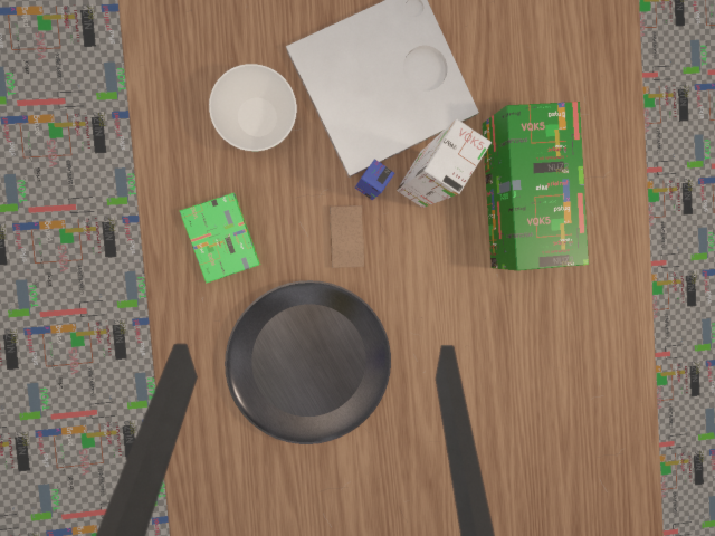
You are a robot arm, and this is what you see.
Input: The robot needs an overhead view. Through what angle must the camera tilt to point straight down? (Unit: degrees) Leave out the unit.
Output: 6
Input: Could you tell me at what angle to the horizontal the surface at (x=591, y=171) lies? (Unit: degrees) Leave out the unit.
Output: 0
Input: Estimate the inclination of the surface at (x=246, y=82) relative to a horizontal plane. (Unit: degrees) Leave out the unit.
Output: 56
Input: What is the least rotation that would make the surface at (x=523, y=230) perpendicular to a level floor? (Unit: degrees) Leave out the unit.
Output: 90
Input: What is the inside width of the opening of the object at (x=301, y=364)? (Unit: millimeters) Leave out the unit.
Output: 168
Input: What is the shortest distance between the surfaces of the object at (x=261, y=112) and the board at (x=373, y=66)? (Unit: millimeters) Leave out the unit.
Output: 24
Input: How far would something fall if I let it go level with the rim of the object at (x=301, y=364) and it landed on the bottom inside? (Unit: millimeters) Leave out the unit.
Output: 10
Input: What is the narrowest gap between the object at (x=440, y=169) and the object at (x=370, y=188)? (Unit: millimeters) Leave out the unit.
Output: 15
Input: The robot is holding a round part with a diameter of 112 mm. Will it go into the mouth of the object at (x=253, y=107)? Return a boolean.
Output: false
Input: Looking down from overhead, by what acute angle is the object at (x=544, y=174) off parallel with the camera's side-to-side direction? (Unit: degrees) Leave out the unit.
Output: 86
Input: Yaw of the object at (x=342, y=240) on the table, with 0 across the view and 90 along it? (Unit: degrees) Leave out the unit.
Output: 88
